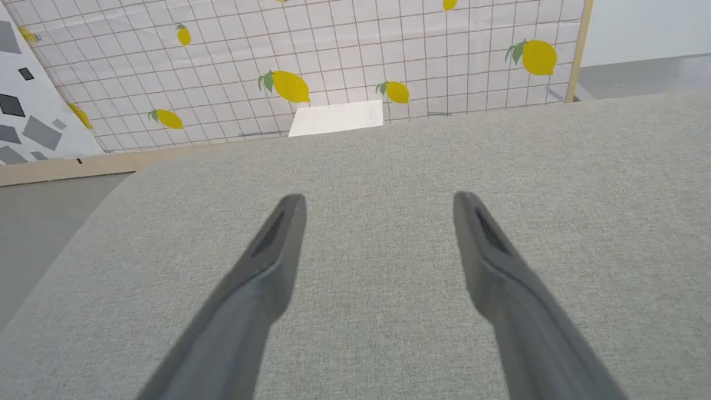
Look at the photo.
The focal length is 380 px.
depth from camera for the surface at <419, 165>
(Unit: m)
0.351 meters.
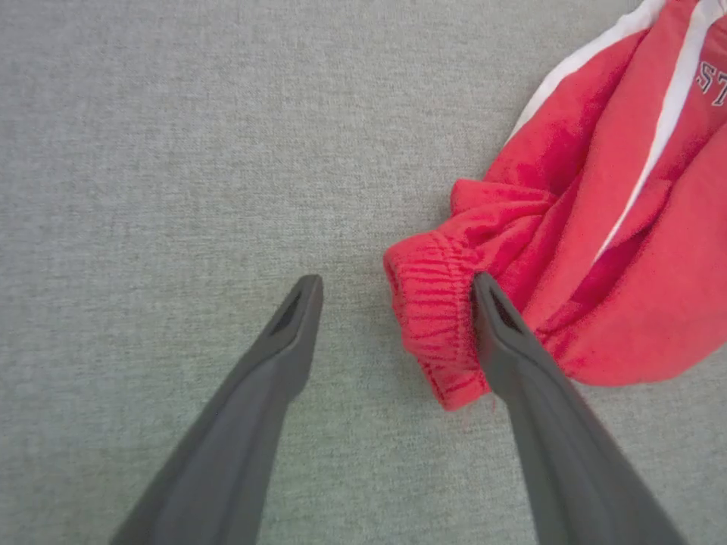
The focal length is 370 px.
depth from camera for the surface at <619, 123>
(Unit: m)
0.141 meters.
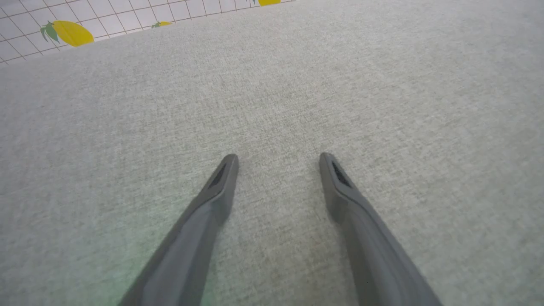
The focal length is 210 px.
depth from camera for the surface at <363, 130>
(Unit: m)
0.110 meters.
